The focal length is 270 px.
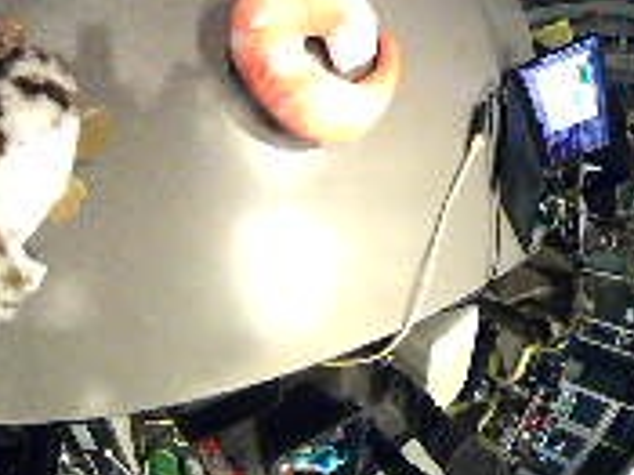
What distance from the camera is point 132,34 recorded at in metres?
0.108

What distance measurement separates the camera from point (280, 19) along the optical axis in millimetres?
122

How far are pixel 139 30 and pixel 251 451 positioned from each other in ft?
4.565

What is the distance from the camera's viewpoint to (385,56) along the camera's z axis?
209mm

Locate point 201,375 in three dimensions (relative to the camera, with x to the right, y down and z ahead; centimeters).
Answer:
(-7.6, 9.6, 16.1)

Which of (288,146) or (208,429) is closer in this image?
(288,146)

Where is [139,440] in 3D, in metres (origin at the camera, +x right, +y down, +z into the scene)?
(-0.521, 0.650, 0.593)

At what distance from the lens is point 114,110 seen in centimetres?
11.0

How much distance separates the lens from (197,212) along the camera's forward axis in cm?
14.8

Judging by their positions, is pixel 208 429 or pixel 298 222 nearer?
pixel 298 222

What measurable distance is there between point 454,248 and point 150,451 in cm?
117.3

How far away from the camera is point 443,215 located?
30.9cm

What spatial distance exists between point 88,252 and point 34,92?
0.304 feet

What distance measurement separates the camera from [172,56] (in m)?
0.125

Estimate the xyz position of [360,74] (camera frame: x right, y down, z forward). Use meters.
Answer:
(0.042, -0.137, 0.213)

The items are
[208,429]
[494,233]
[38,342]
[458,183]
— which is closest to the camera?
[38,342]

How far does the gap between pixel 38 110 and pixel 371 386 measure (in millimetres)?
1640

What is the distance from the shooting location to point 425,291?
12.31 inches

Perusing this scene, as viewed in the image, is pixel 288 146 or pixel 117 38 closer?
pixel 117 38

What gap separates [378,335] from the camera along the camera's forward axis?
273 millimetres

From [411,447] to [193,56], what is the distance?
2595 mm

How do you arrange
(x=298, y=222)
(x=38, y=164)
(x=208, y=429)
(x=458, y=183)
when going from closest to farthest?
(x=38, y=164) < (x=298, y=222) < (x=458, y=183) < (x=208, y=429)

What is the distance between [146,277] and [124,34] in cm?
14.5
